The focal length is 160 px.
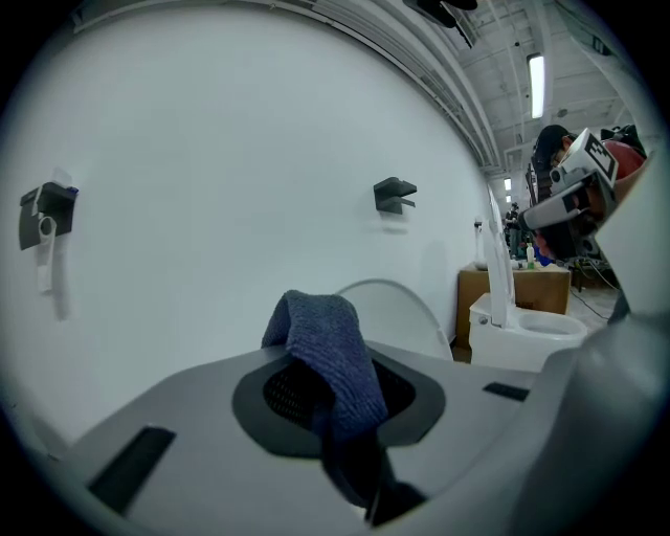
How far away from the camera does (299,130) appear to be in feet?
1.32

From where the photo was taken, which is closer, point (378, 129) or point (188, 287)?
point (188, 287)

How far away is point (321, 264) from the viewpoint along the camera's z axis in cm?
44.4

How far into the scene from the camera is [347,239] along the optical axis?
0.49 meters

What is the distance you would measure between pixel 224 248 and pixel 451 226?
1.32m

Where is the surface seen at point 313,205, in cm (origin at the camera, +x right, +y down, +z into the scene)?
(-6.3, -17.0, 43.0)

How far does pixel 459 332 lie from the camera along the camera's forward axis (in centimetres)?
104.7

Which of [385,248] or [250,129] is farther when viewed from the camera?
[385,248]

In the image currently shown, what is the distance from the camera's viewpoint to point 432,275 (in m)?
0.81

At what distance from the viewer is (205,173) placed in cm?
27.7

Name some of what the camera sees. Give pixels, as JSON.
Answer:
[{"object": "cloth", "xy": [328, 350]}]

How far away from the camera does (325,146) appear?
17.75 inches

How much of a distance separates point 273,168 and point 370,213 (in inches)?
13.76

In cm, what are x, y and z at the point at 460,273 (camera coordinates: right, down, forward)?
(95.4, 6.6, 102.8)

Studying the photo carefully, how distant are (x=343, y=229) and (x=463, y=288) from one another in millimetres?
1125

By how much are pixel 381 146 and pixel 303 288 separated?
702 mm

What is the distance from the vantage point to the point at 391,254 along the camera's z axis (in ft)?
1.99
